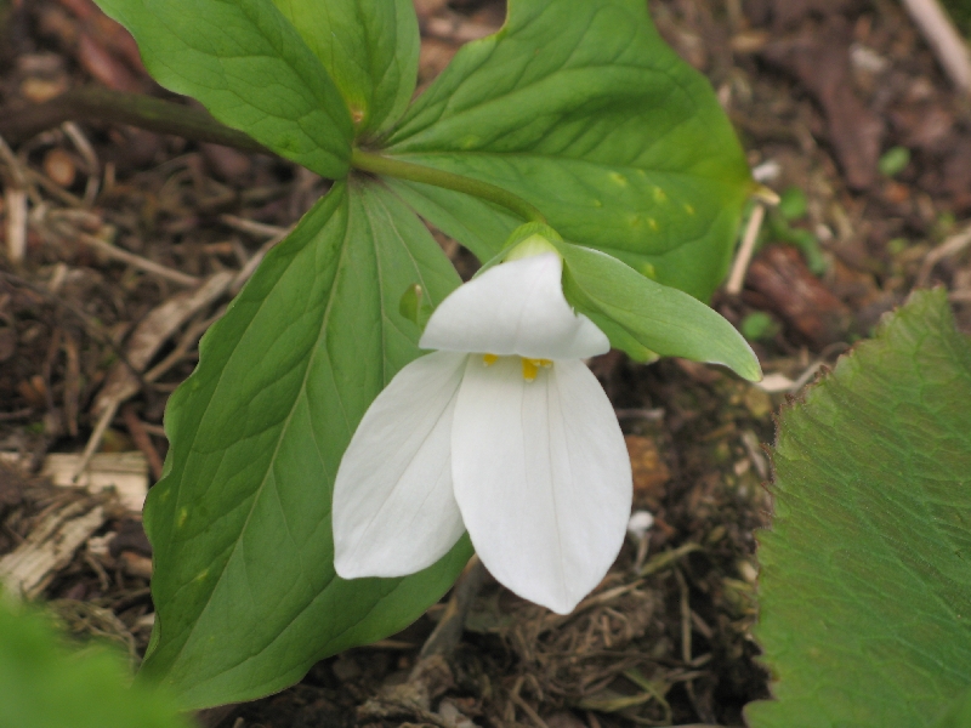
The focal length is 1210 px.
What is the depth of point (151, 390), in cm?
31.1
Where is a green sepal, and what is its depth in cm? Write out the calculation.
Pixel: (651, 313)
Opposite edges: (551, 240), (760, 371)
Span in pixels = √((760 − 551)² + (371 − 240)²) = 247 px
Actual span ≈ 4.3 cm
Distance from the camera = focal length × actual span / span in pixels = 1210 × 4.3 / 247 = 21.1 cm
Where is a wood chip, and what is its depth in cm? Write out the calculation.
Pixel: (102, 475)
Opposite edges: (44, 464), (147, 483)
Span in pixels = √((147 − 44)² + (483 − 464)²) = 105 px
Actual span ≈ 2.5 cm
Distance from the camera = focal length × actual span / span in pixels = 1210 × 2.5 / 105 = 28.8 cm
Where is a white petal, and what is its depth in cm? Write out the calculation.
Pixel: (541, 478)
Opposite edges: (515, 359), (568, 612)
Span in pixels = √((568 − 515)² + (612 − 359)²) = 258 px
Actual span ≈ 4.6 cm
Distance from the camera = focal length × actual span / span in pixels = 1210 × 4.6 / 258 = 21.6 cm
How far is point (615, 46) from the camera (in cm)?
29.1
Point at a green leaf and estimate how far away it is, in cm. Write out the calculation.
Pixel: (284, 459)
Opposite edges: (219, 703), (364, 182)
Span in pixels = √((364 − 219)² + (703 − 182)²) = 541 px
Actual span ≈ 10.8 cm
Distance from the camera = focal length × actual span / span in pixels = 1210 × 10.8 / 541 = 24.2 cm
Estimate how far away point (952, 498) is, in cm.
23.6
